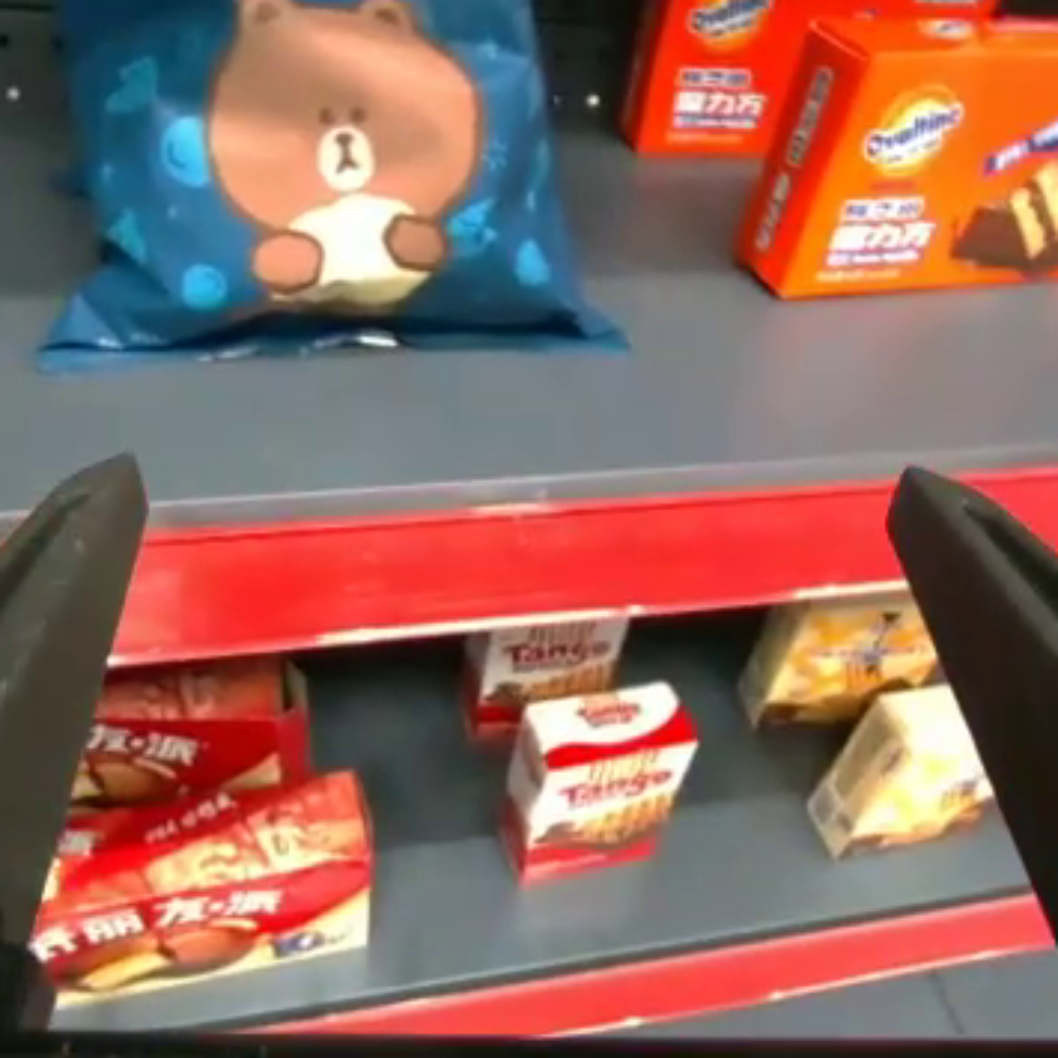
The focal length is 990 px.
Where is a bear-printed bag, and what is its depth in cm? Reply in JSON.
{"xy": [317, 129], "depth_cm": 31.5}
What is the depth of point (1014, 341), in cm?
42.2
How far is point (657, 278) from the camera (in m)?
0.438
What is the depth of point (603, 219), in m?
0.475
